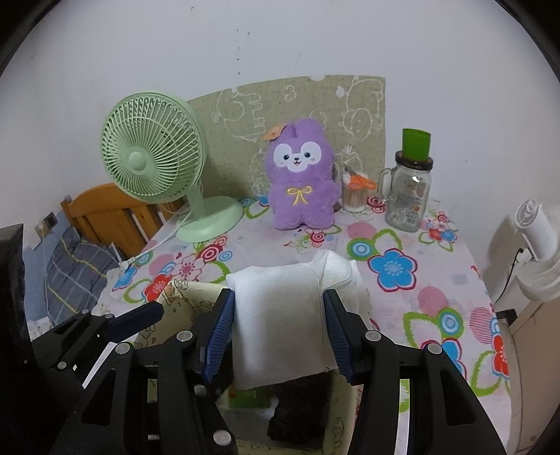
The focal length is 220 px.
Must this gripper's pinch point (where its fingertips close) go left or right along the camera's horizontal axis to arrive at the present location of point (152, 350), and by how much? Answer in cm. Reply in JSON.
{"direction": "left", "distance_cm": 5.3}

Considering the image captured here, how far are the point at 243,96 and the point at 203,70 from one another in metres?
0.124

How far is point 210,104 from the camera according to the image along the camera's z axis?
0.416 metres

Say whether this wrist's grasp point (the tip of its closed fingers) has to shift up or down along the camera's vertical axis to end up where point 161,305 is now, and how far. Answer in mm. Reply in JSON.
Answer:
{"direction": "down", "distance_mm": 19}

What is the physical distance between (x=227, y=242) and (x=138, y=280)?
20.7 centimetres

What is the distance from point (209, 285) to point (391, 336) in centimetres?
22.3

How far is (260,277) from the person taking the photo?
12.0 cm

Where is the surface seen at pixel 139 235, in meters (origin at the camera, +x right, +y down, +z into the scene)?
(-0.577, -0.016, 0.763)

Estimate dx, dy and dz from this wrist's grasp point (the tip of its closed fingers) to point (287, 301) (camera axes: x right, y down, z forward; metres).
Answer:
(0.004, -0.004, -0.018)

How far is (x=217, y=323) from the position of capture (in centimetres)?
8.6

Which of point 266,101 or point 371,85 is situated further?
point 266,101

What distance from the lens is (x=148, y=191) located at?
0.329 meters

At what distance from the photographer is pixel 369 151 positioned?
41.7 cm

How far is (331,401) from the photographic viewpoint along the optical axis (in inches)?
5.49

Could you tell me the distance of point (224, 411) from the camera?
0.577 ft

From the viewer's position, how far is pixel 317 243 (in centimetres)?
37.9

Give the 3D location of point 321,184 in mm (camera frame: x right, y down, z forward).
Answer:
(79, -99, 378)

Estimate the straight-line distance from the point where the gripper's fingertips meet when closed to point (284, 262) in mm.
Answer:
229

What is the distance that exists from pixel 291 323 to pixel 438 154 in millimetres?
509

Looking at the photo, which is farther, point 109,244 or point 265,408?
point 109,244

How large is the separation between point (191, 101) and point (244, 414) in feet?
1.970

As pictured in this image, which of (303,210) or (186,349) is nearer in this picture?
(186,349)

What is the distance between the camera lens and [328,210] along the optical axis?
39.0 cm

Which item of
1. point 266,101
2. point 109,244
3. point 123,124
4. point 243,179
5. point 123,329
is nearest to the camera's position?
point 123,329

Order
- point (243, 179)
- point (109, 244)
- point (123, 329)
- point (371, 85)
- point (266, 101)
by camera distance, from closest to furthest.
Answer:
point (123, 329) < point (371, 85) < point (266, 101) < point (243, 179) < point (109, 244)

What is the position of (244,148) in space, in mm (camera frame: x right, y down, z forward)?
(-81, -217, 479)

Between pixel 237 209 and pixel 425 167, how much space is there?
400 mm
